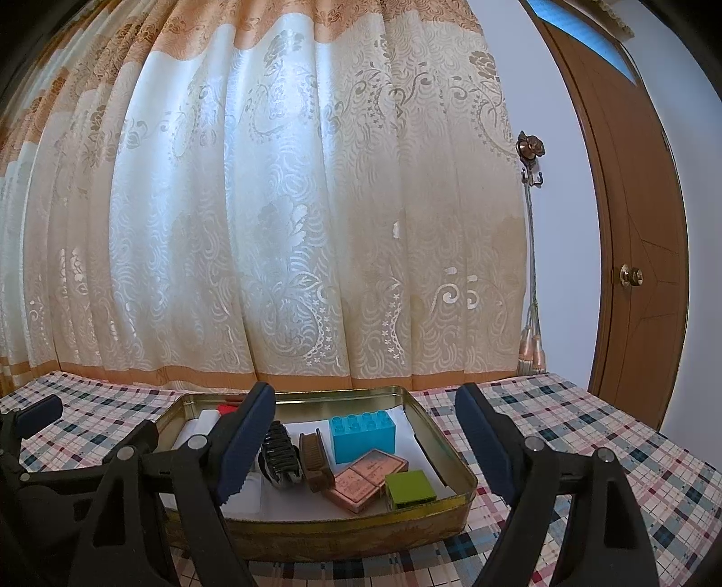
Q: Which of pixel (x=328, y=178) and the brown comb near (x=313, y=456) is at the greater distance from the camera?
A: pixel (x=328, y=178)
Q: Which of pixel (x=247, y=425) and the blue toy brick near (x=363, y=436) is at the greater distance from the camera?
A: the blue toy brick near (x=363, y=436)
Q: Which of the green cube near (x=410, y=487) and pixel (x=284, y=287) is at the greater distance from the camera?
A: pixel (x=284, y=287)
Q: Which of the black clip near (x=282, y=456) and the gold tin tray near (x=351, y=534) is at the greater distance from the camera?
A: the black clip
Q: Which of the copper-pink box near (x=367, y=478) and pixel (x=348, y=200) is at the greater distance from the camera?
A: pixel (x=348, y=200)
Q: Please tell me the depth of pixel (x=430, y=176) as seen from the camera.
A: 14.2 in
